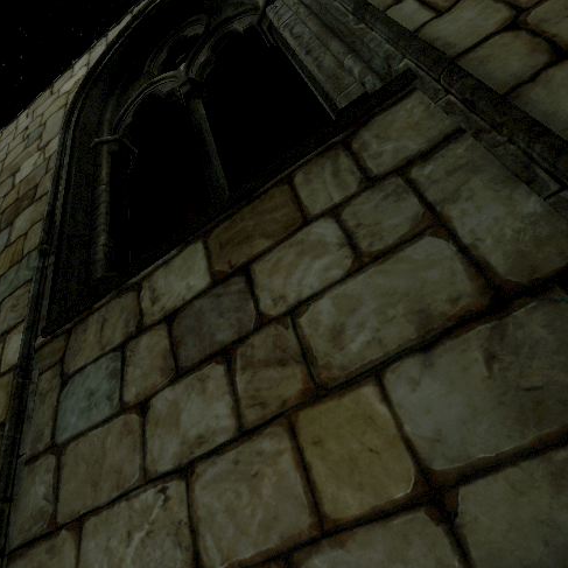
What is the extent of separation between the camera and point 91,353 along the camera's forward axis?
1981mm

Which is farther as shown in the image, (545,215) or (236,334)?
(236,334)

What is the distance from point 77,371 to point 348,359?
1.49 m

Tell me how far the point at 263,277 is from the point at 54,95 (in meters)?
5.08

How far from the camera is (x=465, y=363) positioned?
1.06 meters

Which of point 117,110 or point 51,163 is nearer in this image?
point 51,163

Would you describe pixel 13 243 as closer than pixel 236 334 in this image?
No

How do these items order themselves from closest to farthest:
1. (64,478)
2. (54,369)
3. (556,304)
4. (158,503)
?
(556,304) < (158,503) < (64,478) < (54,369)

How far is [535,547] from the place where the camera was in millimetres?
829

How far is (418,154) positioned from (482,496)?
3.86ft

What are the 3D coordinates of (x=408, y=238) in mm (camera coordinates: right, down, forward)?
(450, -164, 1333)

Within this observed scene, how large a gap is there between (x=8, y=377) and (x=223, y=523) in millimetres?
1835

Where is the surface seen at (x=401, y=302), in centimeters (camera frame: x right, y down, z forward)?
(39, 6, 123)

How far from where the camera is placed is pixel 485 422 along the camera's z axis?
3.20 feet

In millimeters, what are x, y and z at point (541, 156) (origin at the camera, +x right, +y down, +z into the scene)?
(817, -403, 1166)

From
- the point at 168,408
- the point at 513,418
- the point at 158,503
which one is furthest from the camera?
the point at 168,408

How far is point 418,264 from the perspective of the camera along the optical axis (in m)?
1.27

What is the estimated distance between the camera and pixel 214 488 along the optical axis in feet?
4.22

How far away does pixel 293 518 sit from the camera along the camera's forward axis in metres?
1.11

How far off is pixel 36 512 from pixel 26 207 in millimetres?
2829

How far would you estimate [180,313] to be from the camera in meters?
1.78

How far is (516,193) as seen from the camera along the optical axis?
1.20 metres

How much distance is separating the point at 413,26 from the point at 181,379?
2.01 meters
